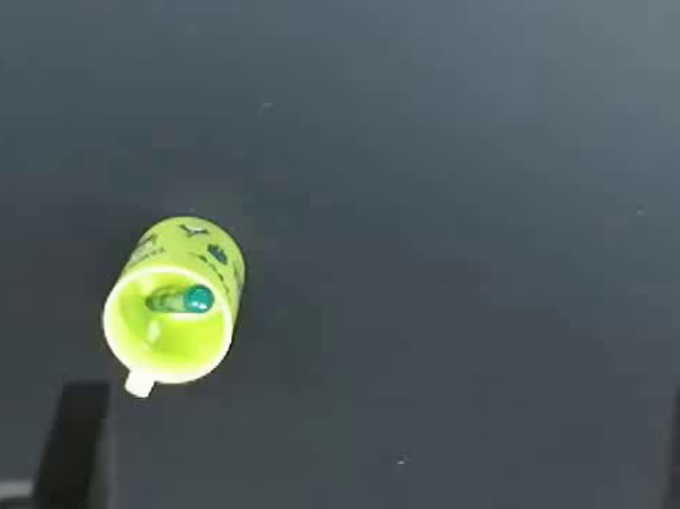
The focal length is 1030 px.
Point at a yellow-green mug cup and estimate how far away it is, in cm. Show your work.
Pixel: (170, 346)
Opposite edges: (153, 385), (192, 217)
Apparent size = √((192 − 153)² + (385 − 217)²) = 172 px
True size ≈ 12.3 cm
Depth = focal length × true size ÷ apparent size = 1030 × 12.3 ÷ 172 = 73.7 cm
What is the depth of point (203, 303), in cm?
66.0
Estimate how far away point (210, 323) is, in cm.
71.3
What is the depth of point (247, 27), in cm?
68.8
